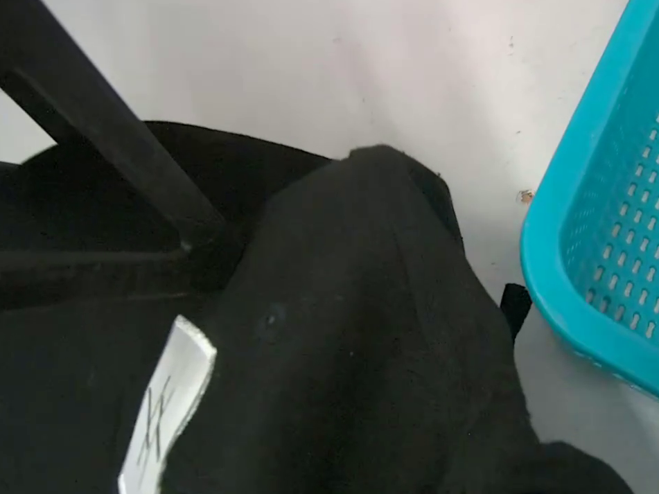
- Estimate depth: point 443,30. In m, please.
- Point 443,30 sits about 0.332 m away.
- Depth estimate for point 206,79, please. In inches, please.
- Its depth is about 12.9 in.
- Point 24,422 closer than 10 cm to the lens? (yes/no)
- no
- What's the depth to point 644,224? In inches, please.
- That's 9.8 in.
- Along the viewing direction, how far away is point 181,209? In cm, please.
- That's 13.1 cm.
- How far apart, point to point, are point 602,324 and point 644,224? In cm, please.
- Roughly 14.6 cm in a straight line.
